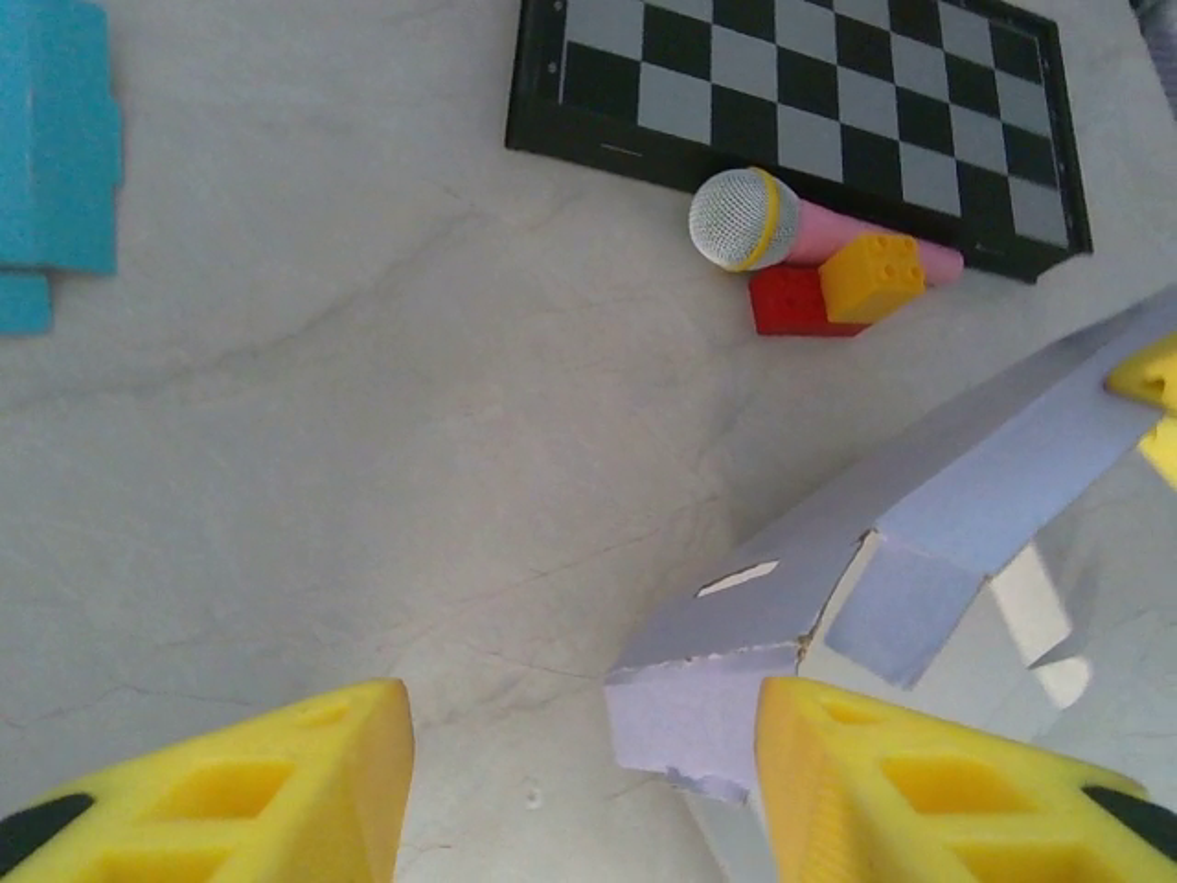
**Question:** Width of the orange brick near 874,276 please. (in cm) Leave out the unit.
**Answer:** 5.0

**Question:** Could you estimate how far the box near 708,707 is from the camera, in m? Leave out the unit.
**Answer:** 0.194

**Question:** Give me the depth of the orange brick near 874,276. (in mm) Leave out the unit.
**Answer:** 354

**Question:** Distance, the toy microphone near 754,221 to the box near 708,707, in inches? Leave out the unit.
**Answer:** 9.7

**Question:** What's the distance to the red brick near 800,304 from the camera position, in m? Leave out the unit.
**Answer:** 0.383

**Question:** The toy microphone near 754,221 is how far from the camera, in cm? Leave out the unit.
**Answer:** 35.5

